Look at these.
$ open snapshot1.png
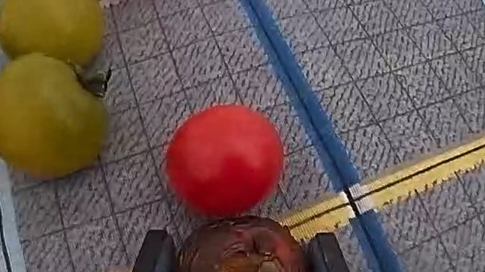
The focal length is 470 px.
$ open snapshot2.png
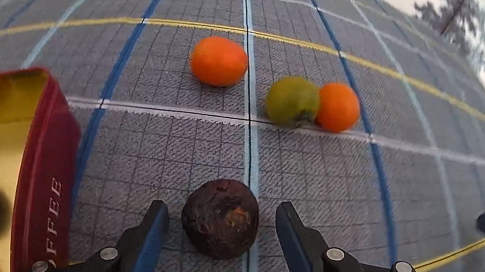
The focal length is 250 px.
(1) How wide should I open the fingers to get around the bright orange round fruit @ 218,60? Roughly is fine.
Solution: 4 cm
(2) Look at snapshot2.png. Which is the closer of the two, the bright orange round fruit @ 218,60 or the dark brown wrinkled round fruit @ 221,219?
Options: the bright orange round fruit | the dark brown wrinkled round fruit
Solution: the dark brown wrinkled round fruit
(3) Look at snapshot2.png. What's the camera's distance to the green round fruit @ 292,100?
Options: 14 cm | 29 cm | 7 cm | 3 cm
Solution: 14 cm
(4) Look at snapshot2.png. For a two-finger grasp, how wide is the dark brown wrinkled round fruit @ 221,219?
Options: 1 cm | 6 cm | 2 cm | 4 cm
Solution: 4 cm
